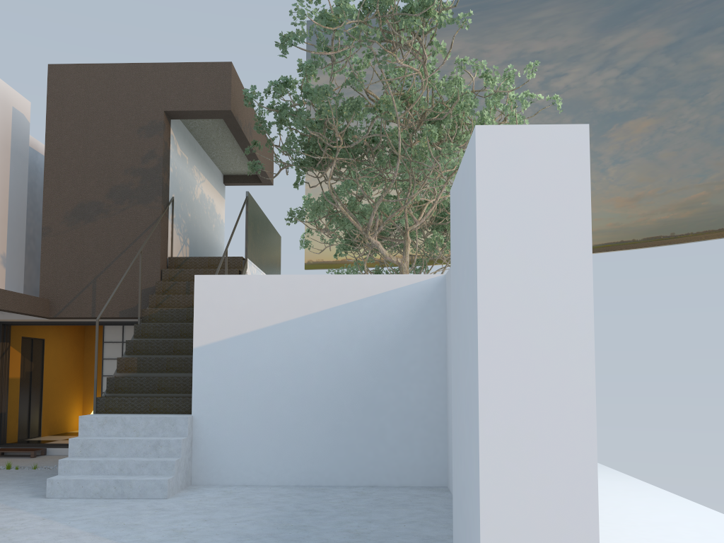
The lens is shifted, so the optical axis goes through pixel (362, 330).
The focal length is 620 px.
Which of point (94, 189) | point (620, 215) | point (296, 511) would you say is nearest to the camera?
point (296, 511)

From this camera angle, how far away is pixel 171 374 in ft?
24.2

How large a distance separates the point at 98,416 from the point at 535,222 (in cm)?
540

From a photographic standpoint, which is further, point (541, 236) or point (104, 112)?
point (104, 112)

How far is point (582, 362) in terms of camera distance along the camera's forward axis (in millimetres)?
2607

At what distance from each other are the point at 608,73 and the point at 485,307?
18851 mm

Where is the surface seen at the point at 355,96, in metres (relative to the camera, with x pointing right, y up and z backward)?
(-0.23, 8.07, -21.52)

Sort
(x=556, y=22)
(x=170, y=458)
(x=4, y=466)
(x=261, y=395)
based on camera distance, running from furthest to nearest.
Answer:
(x=556, y=22)
(x=4, y=466)
(x=261, y=395)
(x=170, y=458)

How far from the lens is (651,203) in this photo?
17604 mm

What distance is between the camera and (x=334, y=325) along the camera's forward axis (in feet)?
22.0

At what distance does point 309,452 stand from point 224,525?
185cm

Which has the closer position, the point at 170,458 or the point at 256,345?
the point at 170,458

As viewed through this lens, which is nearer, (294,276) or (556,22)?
(294,276)

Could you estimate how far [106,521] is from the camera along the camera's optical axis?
4974 mm

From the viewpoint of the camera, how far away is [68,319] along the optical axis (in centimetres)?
925

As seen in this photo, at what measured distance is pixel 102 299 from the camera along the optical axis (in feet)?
29.4

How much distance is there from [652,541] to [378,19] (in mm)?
6572

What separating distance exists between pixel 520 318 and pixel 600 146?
59.0 feet

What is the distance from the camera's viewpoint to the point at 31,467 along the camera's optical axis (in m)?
8.35

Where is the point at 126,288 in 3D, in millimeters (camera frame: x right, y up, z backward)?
(-3375, 598, -8961)

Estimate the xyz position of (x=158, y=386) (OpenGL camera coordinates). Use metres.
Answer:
(-2.32, -0.64, -7.12)

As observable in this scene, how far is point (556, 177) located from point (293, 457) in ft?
15.4

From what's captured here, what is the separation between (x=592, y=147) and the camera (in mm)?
18658
